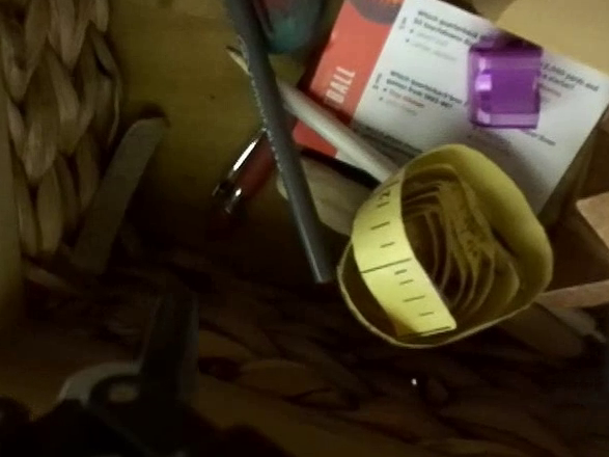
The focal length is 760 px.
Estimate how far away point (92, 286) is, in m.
0.289
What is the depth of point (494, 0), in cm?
22.2
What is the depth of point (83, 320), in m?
0.278
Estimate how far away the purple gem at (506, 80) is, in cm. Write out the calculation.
Real size ≈ 2.1 cm
Endpoints: (468, 79), (540, 82)
Size in the image = √((540 − 468)² + (82 − 79)²) = 72 px
Distance from the camera = focal length × real size ÷ size in the image = 760 × 2.1 ÷ 72 = 22.2 cm
